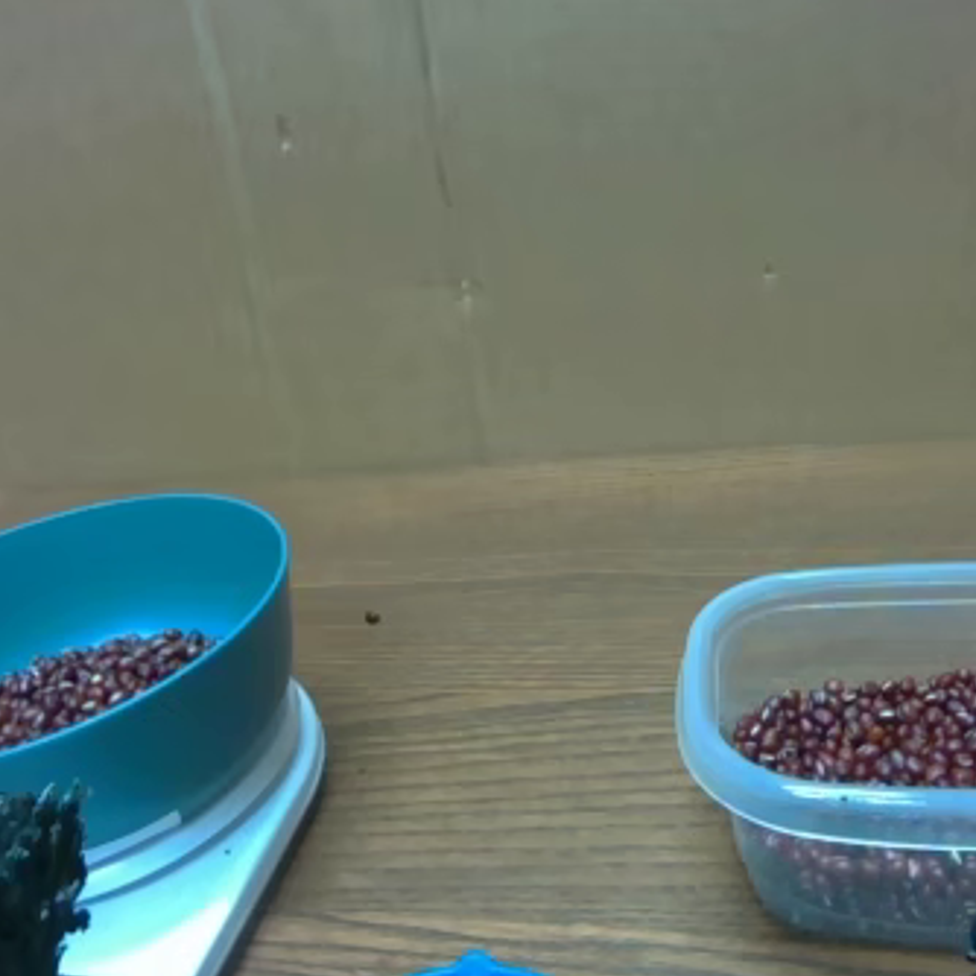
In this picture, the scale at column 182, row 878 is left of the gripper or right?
Left, that's it.
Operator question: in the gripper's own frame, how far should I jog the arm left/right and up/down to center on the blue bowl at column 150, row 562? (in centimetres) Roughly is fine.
You'd move 17 cm left and 12 cm down.
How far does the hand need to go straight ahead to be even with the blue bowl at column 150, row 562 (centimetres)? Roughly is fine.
28 cm more.
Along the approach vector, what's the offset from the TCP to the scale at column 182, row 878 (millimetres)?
Estimated 159 mm.
